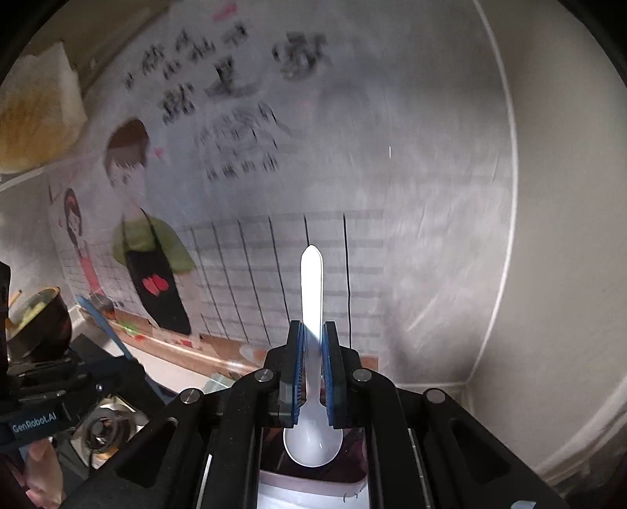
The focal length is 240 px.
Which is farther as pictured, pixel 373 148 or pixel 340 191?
pixel 340 191

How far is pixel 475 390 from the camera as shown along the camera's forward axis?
25.0cm

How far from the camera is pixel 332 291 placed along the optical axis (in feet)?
0.907

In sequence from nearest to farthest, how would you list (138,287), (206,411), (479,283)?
(206,411) < (479,283) < (138,287)

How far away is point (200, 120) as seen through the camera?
22.5 cm

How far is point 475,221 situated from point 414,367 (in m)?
0.211

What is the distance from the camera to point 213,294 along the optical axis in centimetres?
33.6

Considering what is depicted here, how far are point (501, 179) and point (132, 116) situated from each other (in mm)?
497

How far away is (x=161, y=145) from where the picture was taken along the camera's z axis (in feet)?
0.827

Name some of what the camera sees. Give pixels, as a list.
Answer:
- dark bowl [42,325]
- blue utensil [104,325]
- dark maroon tray [352,461]

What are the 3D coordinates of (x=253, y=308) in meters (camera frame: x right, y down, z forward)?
(-0.082, 0.059, 0.325)

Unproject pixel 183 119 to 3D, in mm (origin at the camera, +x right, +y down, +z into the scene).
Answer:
(-162, -184, 229)

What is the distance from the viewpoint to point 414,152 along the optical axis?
0.189 meters

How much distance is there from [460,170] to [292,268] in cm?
20.9

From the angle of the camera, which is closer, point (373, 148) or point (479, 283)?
point (373, 148)

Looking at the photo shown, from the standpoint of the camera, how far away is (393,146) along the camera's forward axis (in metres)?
0.193

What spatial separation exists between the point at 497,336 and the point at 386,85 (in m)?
0.295

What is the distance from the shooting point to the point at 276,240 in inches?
10.54
